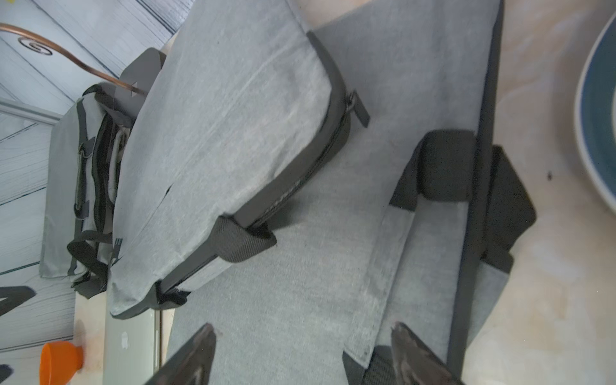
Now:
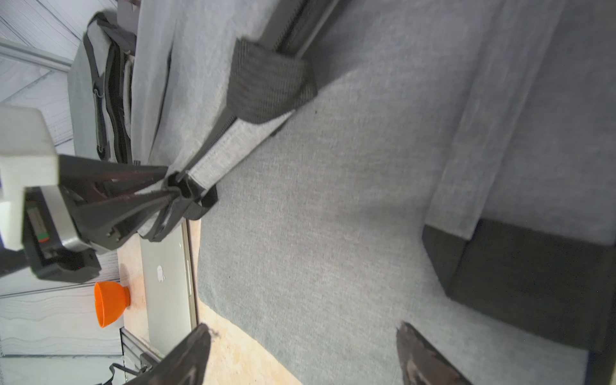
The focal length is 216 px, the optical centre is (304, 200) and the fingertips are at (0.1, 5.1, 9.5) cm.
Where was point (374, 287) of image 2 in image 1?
out of view
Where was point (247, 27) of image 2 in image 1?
[227, 208]
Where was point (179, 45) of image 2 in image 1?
[177, 187]
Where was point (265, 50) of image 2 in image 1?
[241, 228]
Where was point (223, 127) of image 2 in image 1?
[206, 260]
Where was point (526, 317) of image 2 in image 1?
out of view
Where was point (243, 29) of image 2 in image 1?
[224, 208]
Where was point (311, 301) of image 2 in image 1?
out of view
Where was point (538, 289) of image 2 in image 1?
out of view
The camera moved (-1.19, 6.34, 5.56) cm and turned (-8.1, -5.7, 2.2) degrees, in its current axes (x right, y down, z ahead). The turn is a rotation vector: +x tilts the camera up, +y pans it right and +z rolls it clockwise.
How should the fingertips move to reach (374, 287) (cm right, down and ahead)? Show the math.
Same point in image 1: out of view, so can't triangulate
Estimated depth ≈ 12.5 cm
Right of the camera ≈ 4.1 cm
Down from the camera ≈ 4.7 cm
From the fingertips = (right, down, depth) − fingertips = (4.1, 4.7, 12.5) − (0.1, 5.1, 9.5) = (4.0, -0.4, 3.0) cm
Between the fingers? no
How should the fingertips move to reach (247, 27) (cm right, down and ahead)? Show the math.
Same point in image 1: (227, 208)
Lens distortion: small, but non-square pixels can throw off triangulation
Estimated depth ≈ 10.5 cm
Right of the camera ≈ -2.7 cm
Down from the camera ≈ -7.9 cm
From the fingertips = (right, down, depth) − fingertips = (-2.7, -7.9, 10.5) − (0.1, 5.1, 9.5) = (-2.8, -13.0, 1.0) cm
Between the fingers? no
